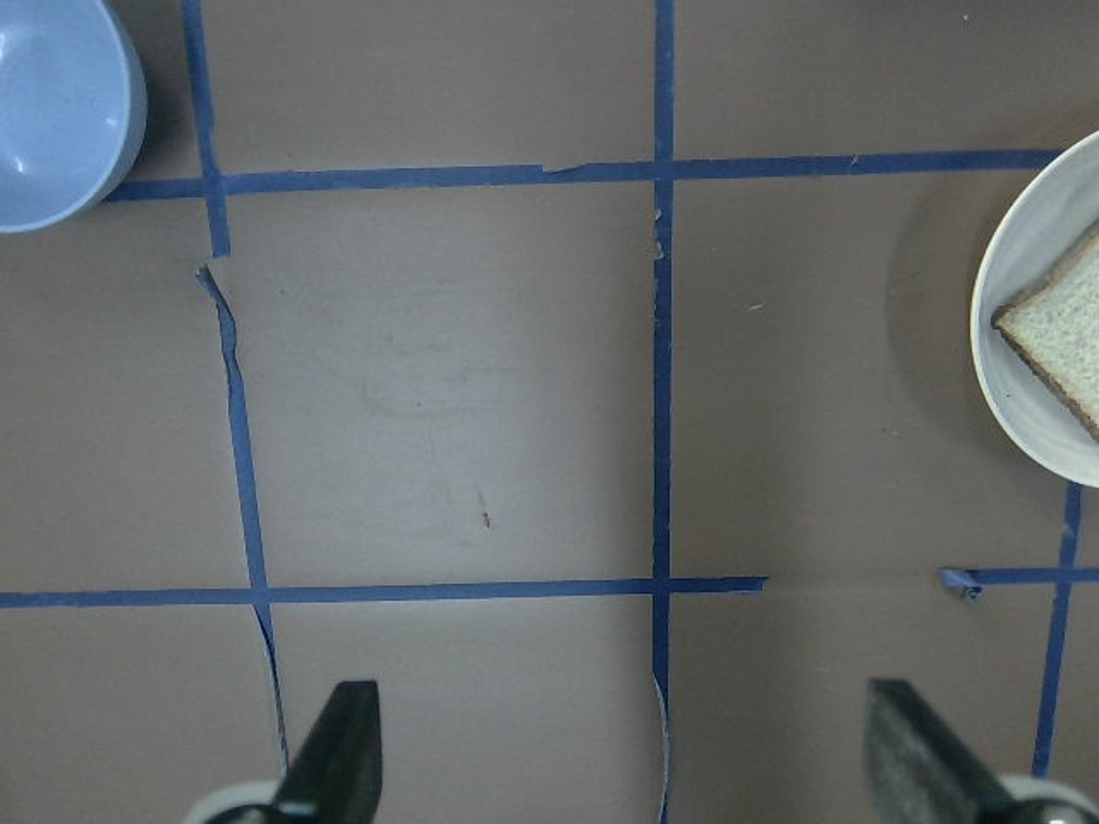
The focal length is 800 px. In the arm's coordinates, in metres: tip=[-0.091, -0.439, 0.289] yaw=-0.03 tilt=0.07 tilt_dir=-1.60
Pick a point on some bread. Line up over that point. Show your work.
Bread: at (1051, 321)
Where the gripper would land: (579, 422)
Offset right in the picture ~ 0.249 m
Offset up in the picture ~ 0.055 m
Picture right, in the arm's axes = (cos(yaw), sin(yaw)) = (cos(-0.03), sin(-0.03)) = (1.000, -0.030)
Picture up, in the arm's axes = (-sin(yaw), cos(yaw)) = (0.030, 1.000)
Move = offset right * picture right + offset up * picture up = 0.249 * (1.000, -0.030) + 0.055 * (0.030, 1.000) = (0.251, 0.048) m
New position = tip + move = (-0.091, -0.439) + (0.251, 0.048) = (0.160, -0.391) m
Distance to move = sqrt(0.251**2 + 0.048**2) = 0.256 m
Already lined up (within 0.02 m)? 0.256 >= 0.02, so no
